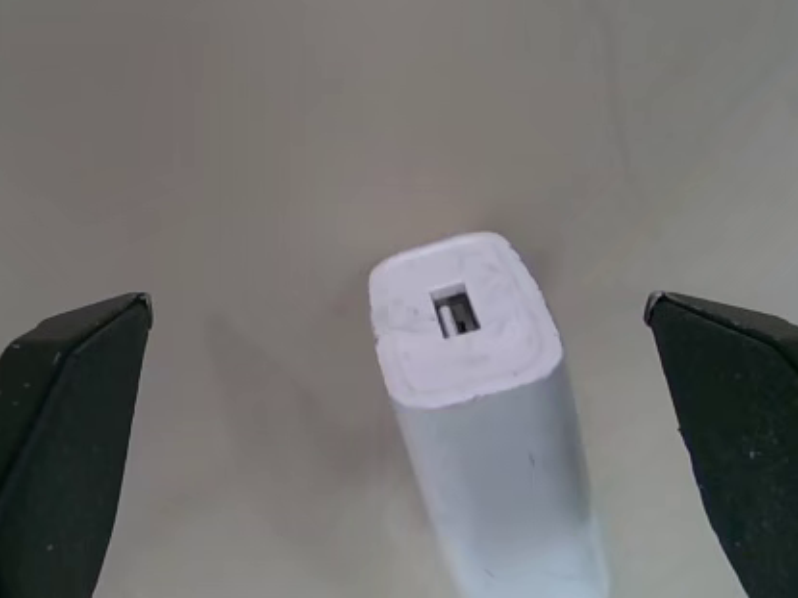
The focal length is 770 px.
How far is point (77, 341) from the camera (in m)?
0.077
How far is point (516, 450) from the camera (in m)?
0.096
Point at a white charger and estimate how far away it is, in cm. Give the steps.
Position in the image: (470, 345)
Opposite edges: (412, 459), (574, 410)
Size in the image = sqrt((574 - 412)**2 + (459 - 410)**2) = 169 px
Physical size ~ 2.2 cm
Depth = focal length * physical size / size in the image = 770 * 2.2 / 169 = 10.0 cm
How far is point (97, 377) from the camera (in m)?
0.081
